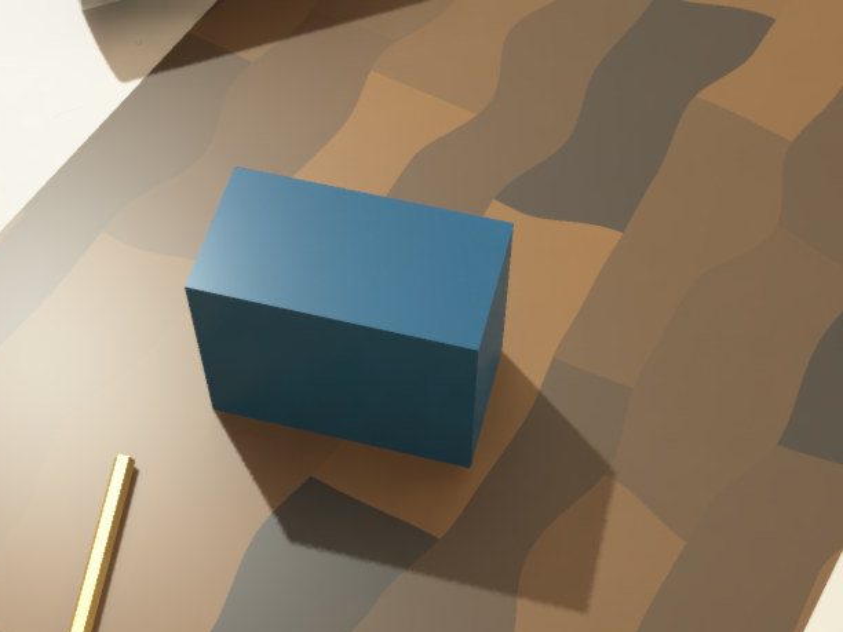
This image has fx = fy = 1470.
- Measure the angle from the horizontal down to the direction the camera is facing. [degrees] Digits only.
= 56
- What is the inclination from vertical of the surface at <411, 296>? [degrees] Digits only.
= 90
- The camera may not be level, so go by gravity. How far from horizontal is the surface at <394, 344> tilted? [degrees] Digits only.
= 90
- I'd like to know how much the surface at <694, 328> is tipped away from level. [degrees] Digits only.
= 0
